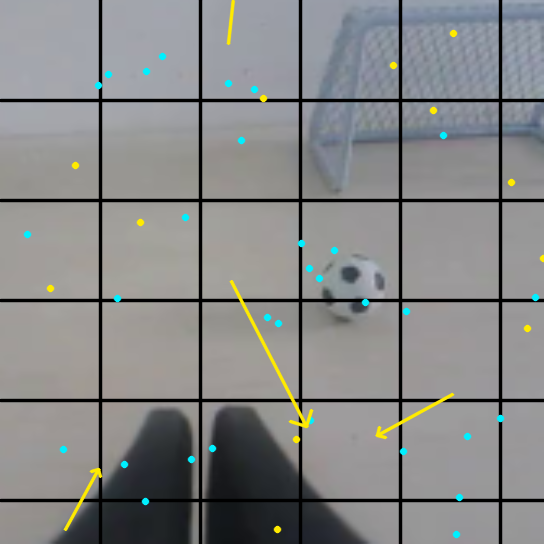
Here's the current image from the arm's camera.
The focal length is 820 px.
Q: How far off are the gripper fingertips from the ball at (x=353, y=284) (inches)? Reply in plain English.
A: The separation between the fingertips and the ball at (x=353, y=284) measures 13.0 inches.
